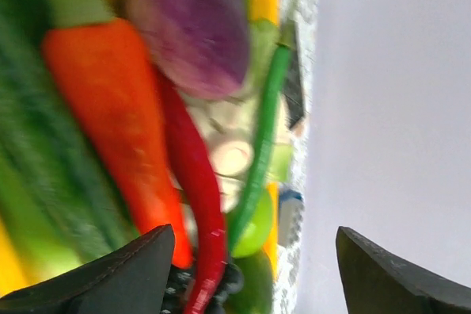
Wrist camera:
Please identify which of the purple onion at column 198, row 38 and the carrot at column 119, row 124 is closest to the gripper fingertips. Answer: the carrot
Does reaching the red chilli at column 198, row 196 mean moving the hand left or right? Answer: left
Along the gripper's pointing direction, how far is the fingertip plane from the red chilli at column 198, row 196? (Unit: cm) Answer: 5.2 cm
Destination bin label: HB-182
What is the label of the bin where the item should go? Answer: The item should go in the bin labelled HB-182.
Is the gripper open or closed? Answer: The gripper is open.
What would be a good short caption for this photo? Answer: Gripper above a colourful pile of vegetables
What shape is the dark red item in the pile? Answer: It is long, thin and slightly curved.
